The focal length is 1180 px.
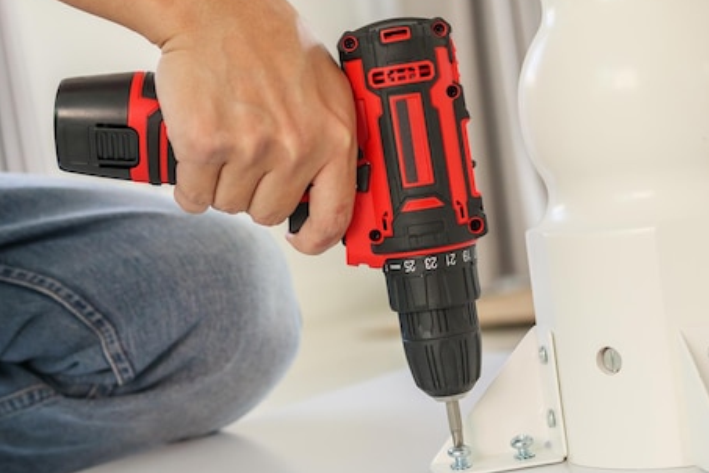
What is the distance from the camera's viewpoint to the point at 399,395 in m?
1.38

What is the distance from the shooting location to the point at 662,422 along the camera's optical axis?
87 cm

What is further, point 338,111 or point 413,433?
point 413,433

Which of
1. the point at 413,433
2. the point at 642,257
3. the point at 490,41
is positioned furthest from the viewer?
the point at 490,41

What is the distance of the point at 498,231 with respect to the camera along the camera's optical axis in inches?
114

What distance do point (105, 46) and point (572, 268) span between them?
7.86ft

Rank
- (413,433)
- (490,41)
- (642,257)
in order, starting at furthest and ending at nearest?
(490,41), (413,433), (642,257)

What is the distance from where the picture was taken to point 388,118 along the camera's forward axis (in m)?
0.90

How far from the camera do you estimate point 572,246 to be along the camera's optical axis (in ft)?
2.92

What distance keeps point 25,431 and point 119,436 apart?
99 mm

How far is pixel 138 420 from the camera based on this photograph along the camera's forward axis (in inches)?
51.2

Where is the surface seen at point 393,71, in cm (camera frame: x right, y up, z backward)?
(3, 12, -89)

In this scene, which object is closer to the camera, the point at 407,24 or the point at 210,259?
the point at 407,24

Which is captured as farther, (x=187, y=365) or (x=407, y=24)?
(x=187, y=365)

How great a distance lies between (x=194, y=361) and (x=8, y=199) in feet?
0.90

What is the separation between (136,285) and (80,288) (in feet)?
0.20

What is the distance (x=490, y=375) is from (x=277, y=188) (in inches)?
26.1

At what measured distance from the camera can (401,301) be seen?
919mm

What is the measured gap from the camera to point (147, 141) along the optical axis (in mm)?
939

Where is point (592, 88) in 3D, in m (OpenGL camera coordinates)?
(0.18, 0.11, -0.88)

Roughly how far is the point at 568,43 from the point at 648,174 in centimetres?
12

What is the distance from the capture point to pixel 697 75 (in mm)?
857

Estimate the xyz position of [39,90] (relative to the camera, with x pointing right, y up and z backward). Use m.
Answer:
(-0.78, 0.36, -2.96)
